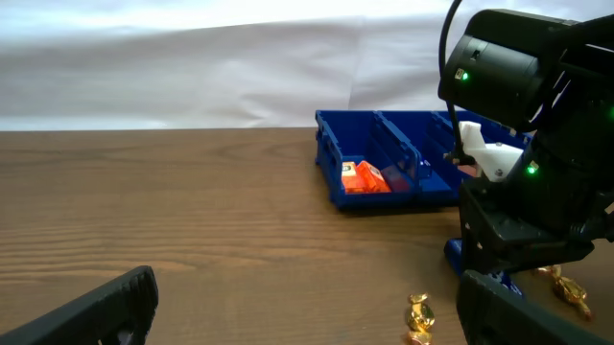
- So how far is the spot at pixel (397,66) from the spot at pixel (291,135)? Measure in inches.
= 9.4
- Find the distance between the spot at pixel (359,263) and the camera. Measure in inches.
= 13.0
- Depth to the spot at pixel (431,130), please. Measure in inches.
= 19.7
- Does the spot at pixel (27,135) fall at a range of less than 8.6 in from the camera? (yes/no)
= No
